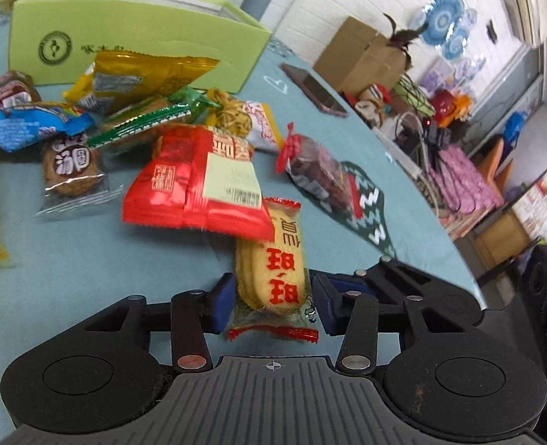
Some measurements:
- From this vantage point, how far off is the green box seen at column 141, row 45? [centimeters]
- It's about 20.3 cm away.
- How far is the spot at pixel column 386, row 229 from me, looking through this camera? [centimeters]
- Maybe 29.8 cm.
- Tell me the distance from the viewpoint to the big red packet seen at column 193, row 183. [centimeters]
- It's 14.3 cm away.
